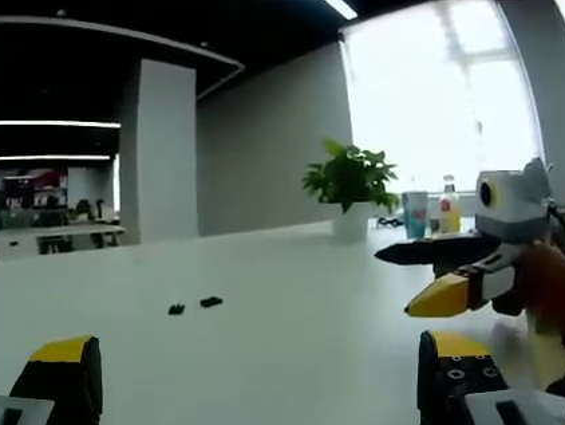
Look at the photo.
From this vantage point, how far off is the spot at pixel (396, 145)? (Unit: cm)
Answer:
236.0
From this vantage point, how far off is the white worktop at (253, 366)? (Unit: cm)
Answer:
21.8
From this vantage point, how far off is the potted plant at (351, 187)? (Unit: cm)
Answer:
99.2
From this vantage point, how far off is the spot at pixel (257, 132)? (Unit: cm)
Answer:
348.8
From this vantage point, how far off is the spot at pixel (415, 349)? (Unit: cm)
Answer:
22.7
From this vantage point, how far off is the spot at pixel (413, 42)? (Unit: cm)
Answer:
209.4
